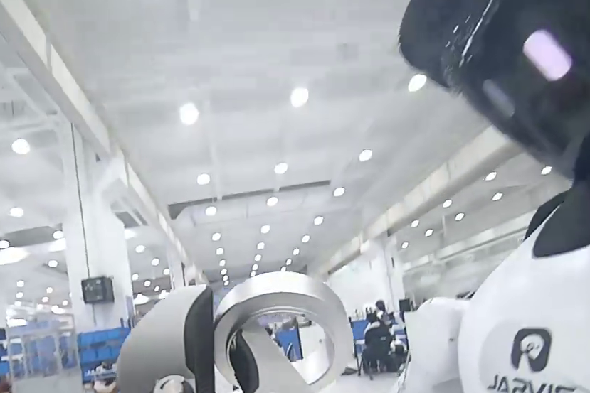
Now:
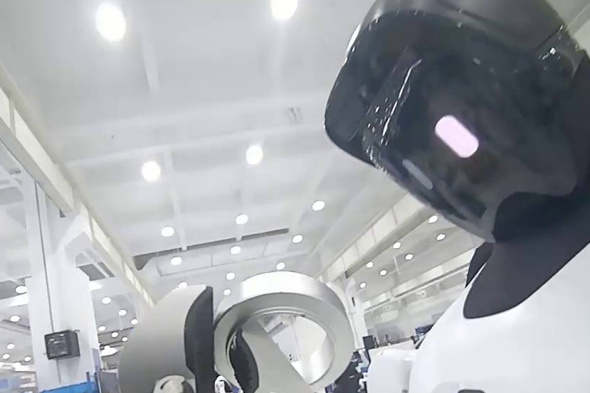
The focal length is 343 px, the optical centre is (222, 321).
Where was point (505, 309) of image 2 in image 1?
[581, 246]
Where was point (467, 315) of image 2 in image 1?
[537, 253]
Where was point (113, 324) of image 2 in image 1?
[146, 273]
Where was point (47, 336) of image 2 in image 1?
[83, 281]
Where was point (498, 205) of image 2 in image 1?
[584, 137]
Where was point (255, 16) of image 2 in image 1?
out of view
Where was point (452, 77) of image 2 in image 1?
out of view
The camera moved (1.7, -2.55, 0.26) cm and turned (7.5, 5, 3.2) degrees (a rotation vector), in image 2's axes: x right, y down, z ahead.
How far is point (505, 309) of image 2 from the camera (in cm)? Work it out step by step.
Match in image 1: (581, 246)
Lens distortion: too large to triangulate
Depth ≈ 24.8 cm
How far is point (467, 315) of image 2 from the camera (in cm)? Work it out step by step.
Match in image 1: (537, 253)
Lens distortion: too large to triangulate
Depth ≈ 28.5 cm
